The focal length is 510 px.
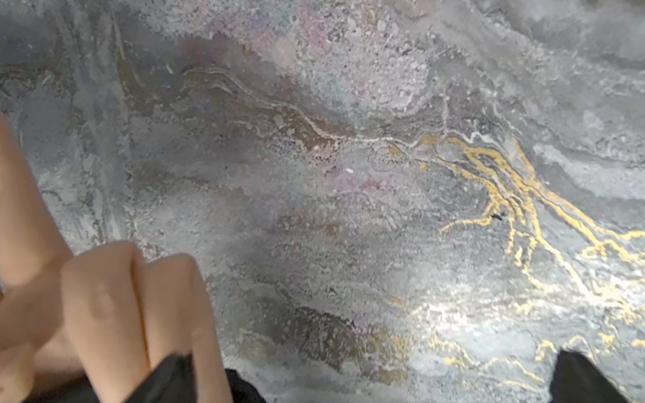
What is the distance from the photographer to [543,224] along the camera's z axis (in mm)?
185

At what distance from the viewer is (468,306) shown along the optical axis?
8.31 inches

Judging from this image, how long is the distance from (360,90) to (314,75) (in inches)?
0.87

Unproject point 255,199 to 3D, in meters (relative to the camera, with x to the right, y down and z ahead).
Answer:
(-0.031, -0.003, 0.248)

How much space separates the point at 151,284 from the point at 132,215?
0.391ft

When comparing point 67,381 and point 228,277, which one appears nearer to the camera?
point 67,381

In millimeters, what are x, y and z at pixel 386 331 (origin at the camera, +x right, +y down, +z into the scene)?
(29, 51, 234)

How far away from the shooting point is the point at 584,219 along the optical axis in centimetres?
17.7

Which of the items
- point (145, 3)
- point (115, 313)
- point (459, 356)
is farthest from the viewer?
point (145, 3)

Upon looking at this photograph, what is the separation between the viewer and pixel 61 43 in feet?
0.917

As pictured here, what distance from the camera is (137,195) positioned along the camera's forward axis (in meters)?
0.285

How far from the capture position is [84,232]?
12.43 inches

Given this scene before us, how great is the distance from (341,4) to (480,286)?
0.120 meters

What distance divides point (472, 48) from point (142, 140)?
176 millimetres

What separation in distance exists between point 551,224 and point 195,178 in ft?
0.550

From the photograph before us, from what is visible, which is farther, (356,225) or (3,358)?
(356,225)

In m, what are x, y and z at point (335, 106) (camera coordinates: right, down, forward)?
(0.006, -0.038, 0.212)

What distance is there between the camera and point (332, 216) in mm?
230

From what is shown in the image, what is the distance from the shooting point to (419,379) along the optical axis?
0.234m

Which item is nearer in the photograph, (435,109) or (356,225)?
(435,109)

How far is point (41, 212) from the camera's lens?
196 millimetres

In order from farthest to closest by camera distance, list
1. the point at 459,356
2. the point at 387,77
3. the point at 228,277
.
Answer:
the point at 228,277
the point at 459,356
the point at 387,77

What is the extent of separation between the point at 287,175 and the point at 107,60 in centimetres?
11.5
